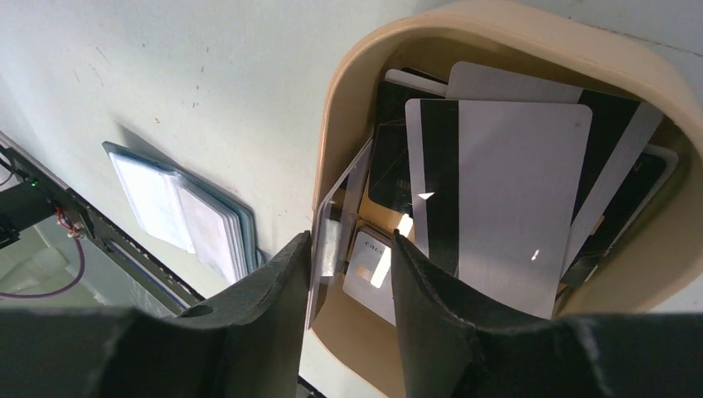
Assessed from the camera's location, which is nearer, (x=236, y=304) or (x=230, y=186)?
(x=236, y=304)

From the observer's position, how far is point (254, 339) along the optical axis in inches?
2.38

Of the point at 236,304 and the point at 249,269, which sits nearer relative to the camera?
the point at 236,304

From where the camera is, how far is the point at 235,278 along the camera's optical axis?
30.0 centimetres

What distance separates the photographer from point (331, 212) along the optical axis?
0.473ft

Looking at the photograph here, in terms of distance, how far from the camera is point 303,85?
16.8 cm

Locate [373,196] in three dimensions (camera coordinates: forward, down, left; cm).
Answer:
(16.1, -0.1, -0.8)

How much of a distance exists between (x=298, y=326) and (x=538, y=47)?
3.72 inches

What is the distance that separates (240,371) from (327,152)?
79mm

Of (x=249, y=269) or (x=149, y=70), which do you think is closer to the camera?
(x=149, y=70)

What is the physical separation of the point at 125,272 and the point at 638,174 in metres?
0.663

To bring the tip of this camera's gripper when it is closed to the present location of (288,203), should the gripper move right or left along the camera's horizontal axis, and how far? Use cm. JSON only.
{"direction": "left", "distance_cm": 4.0}

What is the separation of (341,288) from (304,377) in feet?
0.793

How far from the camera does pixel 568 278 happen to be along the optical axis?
0.126 meters

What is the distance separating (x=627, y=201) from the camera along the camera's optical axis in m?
0.104

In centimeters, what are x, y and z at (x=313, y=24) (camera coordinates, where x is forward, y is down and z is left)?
(14.8, -7.3, 1.7)

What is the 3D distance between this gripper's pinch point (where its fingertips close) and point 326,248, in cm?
1.2

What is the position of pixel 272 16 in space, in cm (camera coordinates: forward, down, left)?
(15.7, -8.1, 3.6)

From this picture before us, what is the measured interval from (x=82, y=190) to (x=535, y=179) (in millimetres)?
559

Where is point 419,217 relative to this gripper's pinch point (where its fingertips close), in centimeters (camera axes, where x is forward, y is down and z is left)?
(-0.4, -0.9, -2.8)

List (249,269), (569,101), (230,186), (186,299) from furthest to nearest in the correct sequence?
(186,299) > (249,269) > (230,186) > (569,101)

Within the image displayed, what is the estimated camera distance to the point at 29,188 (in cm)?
53.1

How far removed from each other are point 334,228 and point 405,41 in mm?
78

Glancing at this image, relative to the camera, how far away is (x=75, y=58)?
283 mm

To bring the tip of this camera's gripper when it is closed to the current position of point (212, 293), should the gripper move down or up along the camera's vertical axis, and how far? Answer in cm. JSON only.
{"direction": "down", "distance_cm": 9.1}

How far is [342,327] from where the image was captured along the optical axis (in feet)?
0.674

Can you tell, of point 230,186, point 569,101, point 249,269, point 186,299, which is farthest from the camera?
point 186,299
